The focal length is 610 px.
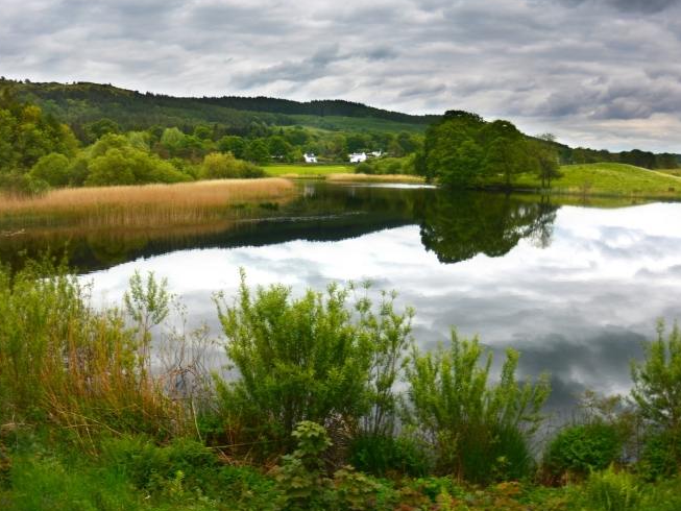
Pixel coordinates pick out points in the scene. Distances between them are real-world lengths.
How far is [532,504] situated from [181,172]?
197 ft

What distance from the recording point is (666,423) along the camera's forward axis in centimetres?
752

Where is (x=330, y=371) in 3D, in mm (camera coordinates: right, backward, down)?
(-114, -6679, 1274)

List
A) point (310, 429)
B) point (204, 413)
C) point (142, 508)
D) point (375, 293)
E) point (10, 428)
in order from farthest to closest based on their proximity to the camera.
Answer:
point (375, 293) > point (204, 413) > point (10, 428) > point (310, 429) > point (142, 508)

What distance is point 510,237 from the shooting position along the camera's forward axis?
32771 mm

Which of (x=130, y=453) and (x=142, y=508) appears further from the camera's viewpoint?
(x=130, y=453)

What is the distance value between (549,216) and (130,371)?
42.2 m

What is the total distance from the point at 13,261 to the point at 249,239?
1125 centimetres

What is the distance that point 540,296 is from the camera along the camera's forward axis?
18.8 m

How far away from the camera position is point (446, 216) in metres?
43.5

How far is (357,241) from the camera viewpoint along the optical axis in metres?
31.2

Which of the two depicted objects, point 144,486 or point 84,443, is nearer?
point 144,486

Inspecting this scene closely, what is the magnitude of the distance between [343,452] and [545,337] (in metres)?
8.16

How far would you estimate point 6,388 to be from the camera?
7452mm

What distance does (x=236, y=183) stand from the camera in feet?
184

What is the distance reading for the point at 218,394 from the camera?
26.1 ft

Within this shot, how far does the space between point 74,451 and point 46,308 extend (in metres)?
2.62

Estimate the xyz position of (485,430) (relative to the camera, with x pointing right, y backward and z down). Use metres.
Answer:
(1.68, -7.09, 2.03)

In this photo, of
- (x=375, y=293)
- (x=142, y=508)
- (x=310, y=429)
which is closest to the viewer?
(x=142, y=508)

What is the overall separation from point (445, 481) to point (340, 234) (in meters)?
28.1

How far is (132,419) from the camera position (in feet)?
24.4

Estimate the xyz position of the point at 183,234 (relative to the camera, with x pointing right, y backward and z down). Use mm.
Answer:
(-8309, -32076, -1130)

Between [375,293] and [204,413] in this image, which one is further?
[375,293]
